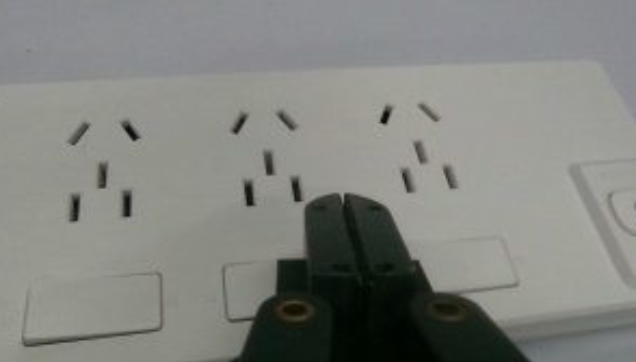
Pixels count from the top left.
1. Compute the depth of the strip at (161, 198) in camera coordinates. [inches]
Close to 5in.
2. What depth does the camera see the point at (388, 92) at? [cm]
It's about 15cm away.
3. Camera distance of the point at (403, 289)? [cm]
I'd estimate 8cm.
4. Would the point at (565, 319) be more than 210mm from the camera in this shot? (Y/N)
N
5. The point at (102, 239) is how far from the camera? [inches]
The point at (102, 239) sits about 4in away.
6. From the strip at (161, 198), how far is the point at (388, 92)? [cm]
Somewhere around 8cm.
